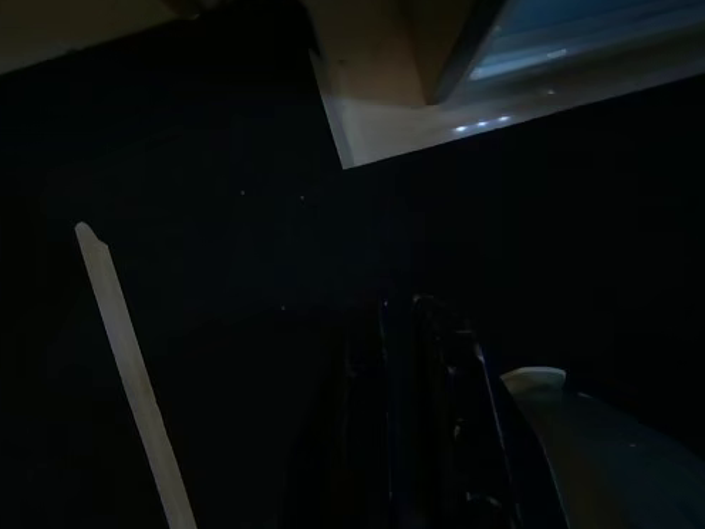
the point at x=246, y=397 range from camera:
65.2cm
the point at x=572, y=81 distance from lens:
61.4cm
the point at x=148, y=445 depth (from camera):
66.2cm
dist the point at x=246, y=397 to the point at x=390, y=74:
38.8cm
camera depth of the point at x=404, y=100:
62.3cm
lens-to-point at x=110, y=442 distance:
66.5cm
